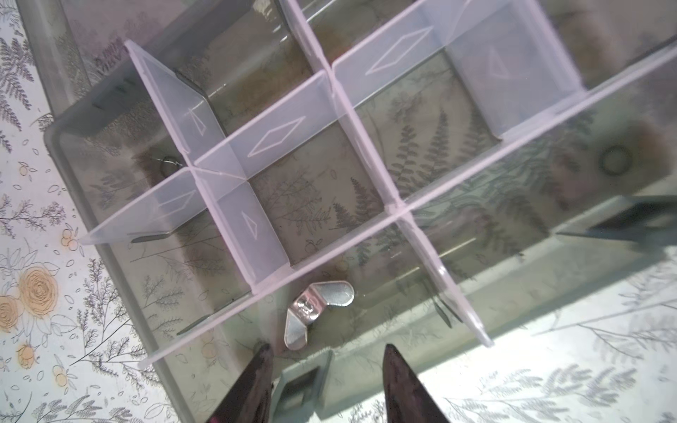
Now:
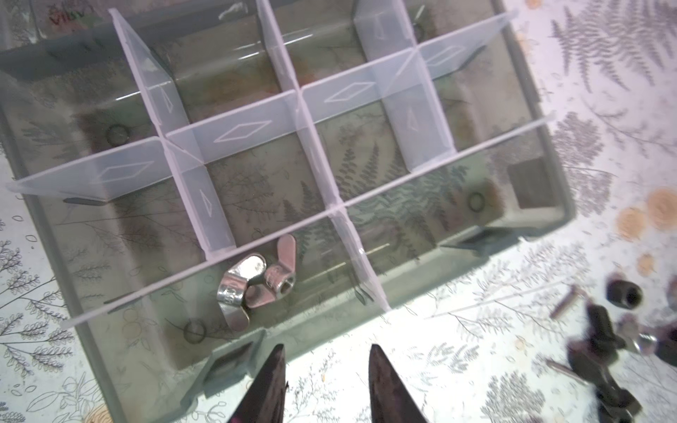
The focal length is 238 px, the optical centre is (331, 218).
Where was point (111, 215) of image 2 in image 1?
[176, 245]
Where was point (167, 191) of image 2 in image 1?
hidden
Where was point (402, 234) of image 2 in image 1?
[493, 224]
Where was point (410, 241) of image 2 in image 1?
[507, 231]
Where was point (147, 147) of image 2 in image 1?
[182, 179]
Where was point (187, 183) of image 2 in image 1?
[224, 210]
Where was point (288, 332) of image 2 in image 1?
[359, 353]
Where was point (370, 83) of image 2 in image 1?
[424, 29]
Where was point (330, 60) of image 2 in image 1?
[367, 19]
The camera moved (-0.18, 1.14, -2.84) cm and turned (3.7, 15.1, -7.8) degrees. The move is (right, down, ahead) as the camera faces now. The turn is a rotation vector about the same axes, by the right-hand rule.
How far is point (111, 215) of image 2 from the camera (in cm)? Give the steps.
In image 1: (176, 245)
Lens distortion: small
Corrected for the turn = (176, 245) rotated by (-3.7, -15.1, 7.8) degrees = (59, 238)
Shift in x = 59 - 111 = -52 px
Pixels from centre = 59 - 331 = -272 px
Depth = (focal length * move right - pixels from centre * move ahead) / shift = (238 * (-0.18) - (-272) * (-2.84)) / (-52) = (-42.84 - 772.48) / (-52) = -815.32 / (-52) = 15.7 cm
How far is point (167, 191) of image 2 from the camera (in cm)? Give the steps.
In image 1: hidden, so can't triangulate
Estimated depth ≈ 16.7 cm
